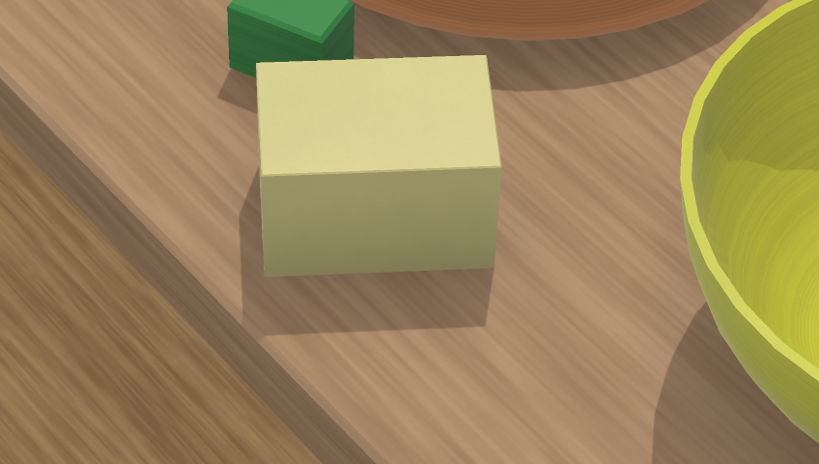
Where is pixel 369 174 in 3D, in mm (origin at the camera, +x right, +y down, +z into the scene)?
(-11, -16, 688)

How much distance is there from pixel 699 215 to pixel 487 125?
7.0 centimetres

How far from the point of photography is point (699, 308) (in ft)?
2.34

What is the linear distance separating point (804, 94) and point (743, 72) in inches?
1.27

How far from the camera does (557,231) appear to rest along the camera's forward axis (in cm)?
73.2

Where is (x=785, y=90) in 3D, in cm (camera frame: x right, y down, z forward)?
(10.8, -4.1, 70.8)

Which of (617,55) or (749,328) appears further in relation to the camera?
(617,55)

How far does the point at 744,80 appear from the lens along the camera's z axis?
0.69 m

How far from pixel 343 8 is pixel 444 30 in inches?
1.36

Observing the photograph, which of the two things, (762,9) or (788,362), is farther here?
(762,9)

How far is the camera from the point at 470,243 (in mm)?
713

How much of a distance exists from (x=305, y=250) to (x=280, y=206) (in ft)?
0.07

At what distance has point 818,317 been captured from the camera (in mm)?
705

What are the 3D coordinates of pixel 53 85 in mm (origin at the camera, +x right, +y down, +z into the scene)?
(-111, -46, 768)

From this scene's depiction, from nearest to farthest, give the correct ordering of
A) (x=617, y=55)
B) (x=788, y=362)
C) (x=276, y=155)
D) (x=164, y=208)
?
(x=788, y=362)
(x=276, y=155)
(x=164, y=208)
(x=617, y=55)

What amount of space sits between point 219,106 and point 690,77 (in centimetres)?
14.9

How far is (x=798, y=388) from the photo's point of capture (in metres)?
0.61

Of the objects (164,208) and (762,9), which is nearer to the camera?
(164,208)

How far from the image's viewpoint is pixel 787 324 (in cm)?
69.8

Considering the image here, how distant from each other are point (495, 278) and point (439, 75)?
62mm

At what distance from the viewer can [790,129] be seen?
28.06 inches

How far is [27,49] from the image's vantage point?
0.78m

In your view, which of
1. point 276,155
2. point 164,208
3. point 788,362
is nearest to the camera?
point 788,362
